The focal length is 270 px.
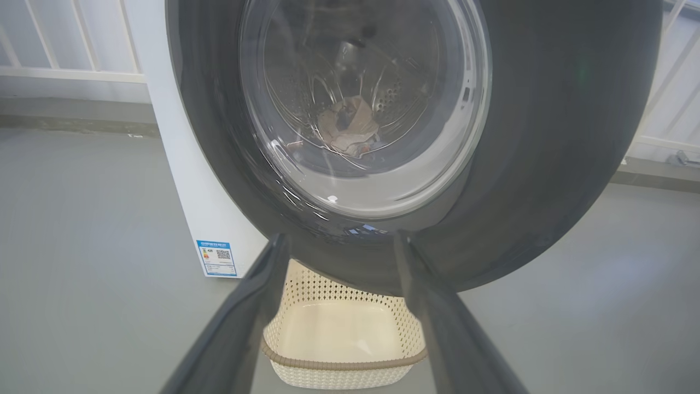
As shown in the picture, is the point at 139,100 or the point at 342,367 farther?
the point at 139,100

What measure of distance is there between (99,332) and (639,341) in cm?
114.5

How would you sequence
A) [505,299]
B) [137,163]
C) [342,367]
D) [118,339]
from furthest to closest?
1. [137,163]
2. [505,299]
3. [118,339]
4. [342,367]

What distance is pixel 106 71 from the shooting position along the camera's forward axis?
38.71 inches

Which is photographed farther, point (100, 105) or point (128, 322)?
point (100, 105)

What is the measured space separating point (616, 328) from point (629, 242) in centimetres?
47.3

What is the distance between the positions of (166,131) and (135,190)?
0.607 meters

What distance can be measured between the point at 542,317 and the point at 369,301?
40.9 cm

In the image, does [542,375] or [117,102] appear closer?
[542,375]

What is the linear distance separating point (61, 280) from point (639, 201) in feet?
6.798

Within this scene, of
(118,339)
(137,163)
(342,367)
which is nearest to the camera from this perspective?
(342,367)

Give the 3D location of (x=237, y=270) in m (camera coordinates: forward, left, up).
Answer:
(0.572, 0.244, -0.170)

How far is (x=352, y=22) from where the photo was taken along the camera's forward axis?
0.344 meters

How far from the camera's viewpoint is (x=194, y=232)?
509mm

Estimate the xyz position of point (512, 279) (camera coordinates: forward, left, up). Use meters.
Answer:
(0.689, -0.426, -0.232)

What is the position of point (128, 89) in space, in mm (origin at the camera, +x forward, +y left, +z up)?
(1054, 914, 424)

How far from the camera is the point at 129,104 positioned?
1.088 metres

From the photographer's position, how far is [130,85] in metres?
1.047

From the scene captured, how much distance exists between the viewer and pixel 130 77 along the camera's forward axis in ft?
3.286

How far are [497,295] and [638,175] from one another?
4.061ft

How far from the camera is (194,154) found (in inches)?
16.25

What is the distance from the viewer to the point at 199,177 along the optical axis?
0.438 metres

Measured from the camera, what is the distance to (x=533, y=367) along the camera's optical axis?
19.82 inches
